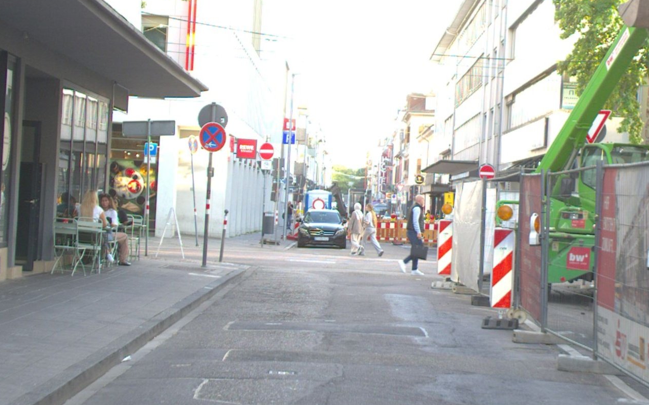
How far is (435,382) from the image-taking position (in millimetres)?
15195

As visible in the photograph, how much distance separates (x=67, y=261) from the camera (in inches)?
1119

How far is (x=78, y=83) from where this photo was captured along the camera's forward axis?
93.7 ft

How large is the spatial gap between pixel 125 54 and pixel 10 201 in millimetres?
4694

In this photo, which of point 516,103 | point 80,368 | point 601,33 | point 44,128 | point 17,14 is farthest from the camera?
point 516,103

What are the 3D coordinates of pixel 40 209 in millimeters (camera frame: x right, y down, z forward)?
(-4494, 106, 27887)

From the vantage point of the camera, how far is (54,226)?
92.2 feet

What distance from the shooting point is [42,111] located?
1120 inches

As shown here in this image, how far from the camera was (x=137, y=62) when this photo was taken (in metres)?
29.2

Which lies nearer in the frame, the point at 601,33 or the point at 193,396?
the point at 193,396

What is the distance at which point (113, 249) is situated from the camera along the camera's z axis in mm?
29096

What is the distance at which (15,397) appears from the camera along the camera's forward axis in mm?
12492

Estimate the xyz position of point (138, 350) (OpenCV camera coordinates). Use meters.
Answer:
(-1.77, 1.40, 16.73)

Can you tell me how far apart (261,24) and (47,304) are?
51.7 metres

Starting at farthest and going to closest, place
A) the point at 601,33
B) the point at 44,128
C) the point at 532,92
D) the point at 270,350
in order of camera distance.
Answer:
1. the point at 532,92
2. the point at 601,33
3. the point at 44,128
4. the point at 270,350

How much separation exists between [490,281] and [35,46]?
26.0 feet

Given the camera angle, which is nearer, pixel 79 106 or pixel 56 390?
pixel 56 390

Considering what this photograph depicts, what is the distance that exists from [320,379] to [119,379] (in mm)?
1752

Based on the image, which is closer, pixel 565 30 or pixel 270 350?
pixel 270 350

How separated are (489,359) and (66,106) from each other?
12.5 metres

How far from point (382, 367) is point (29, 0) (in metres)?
7.11

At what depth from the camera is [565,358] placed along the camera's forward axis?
18.5 meters

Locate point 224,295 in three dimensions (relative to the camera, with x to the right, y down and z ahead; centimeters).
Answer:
(-154, 142, 2691)
